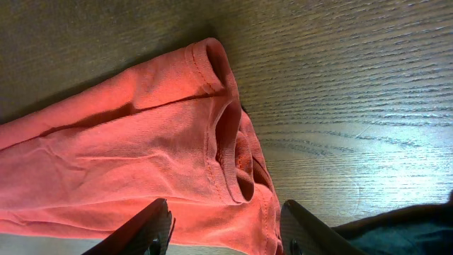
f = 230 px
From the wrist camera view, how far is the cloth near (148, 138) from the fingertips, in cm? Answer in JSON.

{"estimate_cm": 9.0}

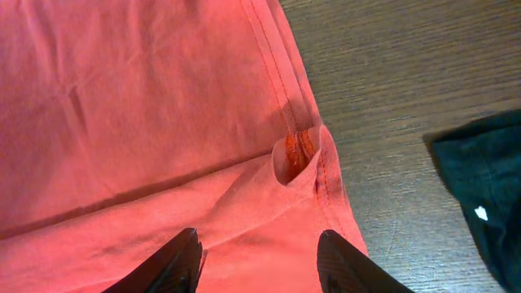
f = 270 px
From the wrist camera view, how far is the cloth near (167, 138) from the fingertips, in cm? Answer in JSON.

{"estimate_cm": 11.3}

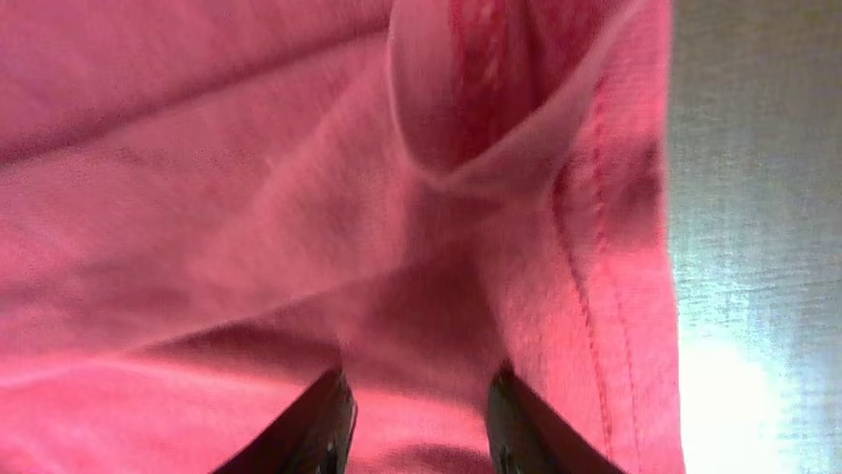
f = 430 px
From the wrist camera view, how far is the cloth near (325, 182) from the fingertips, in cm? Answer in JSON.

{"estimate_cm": 5.0}

